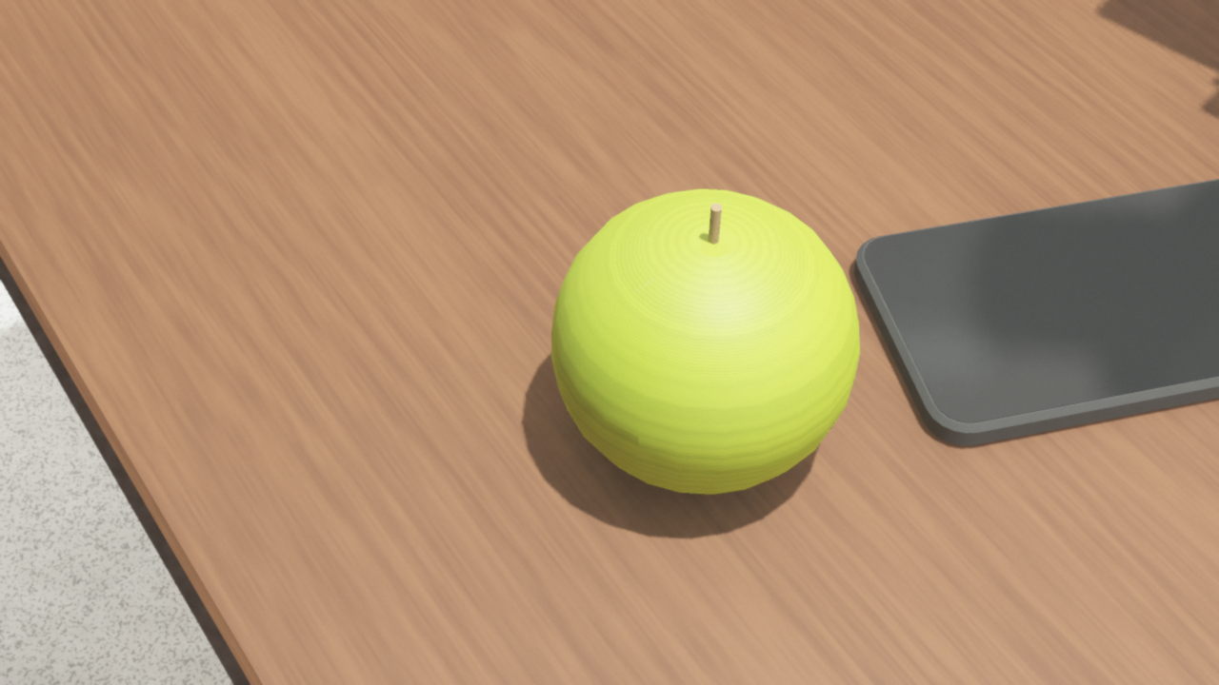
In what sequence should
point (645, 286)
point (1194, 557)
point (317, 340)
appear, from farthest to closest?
point (317, 340) → point (1194, 557) → point (645, 286)

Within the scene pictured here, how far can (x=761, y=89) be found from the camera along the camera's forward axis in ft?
1.70

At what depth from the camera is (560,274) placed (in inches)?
18.29

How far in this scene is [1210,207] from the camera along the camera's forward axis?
1.558 ft

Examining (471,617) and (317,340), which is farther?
(317,340)

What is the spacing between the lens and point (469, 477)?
418 millimetres

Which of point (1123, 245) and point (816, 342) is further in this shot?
point (1123, 245)

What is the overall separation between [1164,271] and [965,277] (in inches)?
2.13

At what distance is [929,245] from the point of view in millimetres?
463

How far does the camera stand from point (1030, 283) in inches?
17.88

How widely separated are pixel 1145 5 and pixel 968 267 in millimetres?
149

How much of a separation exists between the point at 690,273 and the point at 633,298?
1.4cm

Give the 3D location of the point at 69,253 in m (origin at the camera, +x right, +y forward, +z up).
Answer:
(-0.148, 0.467, 0.024)

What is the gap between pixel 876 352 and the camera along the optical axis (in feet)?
1.47

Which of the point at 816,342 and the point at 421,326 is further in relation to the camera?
the point at 421,326

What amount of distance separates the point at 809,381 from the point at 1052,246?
0.12 metres

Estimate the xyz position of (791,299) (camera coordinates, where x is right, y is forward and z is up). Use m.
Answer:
(0.040, 0.375, 0.010)

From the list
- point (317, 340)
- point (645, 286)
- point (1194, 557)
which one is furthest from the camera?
point (317, 340)

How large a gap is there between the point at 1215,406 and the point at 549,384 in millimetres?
171

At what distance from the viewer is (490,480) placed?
41.7 cm

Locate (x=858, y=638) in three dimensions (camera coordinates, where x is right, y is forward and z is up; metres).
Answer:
(0.057, 0.389, -0.068)

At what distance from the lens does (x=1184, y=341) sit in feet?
1.45

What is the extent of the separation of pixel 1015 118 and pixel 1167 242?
6.8cm
